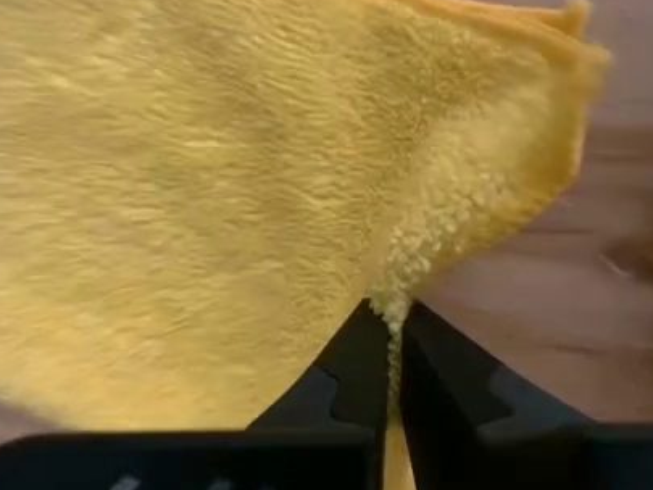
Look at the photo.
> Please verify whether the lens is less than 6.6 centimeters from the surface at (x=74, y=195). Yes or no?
No.
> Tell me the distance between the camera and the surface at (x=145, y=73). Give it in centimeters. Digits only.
13.5
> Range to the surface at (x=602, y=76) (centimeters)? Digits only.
12.3
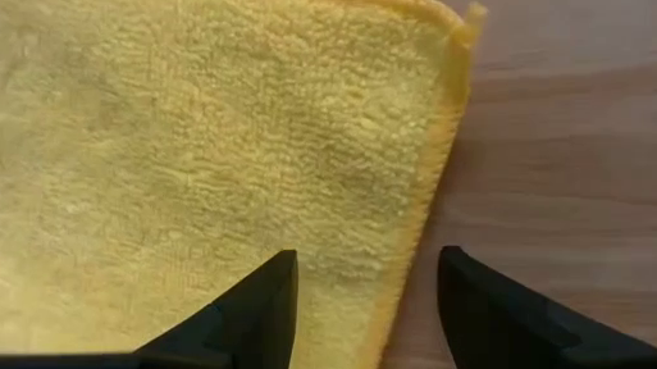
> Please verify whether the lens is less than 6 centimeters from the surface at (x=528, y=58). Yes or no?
No.
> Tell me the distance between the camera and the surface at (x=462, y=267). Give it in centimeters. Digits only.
9.3
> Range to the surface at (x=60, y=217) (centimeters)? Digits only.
13.8
